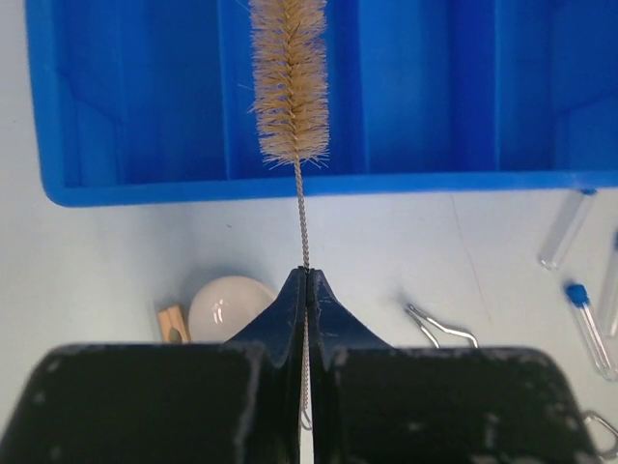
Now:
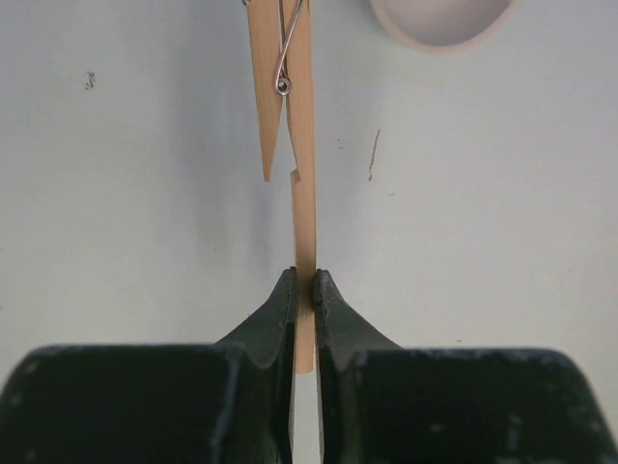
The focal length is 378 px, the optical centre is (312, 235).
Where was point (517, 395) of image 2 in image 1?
on the gripper
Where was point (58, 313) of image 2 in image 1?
out of view
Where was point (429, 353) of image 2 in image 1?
on the gripper
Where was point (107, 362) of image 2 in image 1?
on the gripper
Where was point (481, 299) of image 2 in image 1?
out of view
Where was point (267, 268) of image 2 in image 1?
out of view
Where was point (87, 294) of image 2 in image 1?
out of view
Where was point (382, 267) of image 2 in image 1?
out of view
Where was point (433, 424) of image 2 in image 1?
on the gripper
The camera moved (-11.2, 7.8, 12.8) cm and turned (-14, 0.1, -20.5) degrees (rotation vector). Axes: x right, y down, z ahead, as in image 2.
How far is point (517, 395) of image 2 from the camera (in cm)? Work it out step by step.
Same point in image 1: it moves with the camera, so can't triangulate
Estimated depth ~ 3.1 cm
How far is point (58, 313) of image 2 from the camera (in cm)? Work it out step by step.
Same point in image 1: out of view, so can't triangulate
Estimated depth ~ 21.6 cm
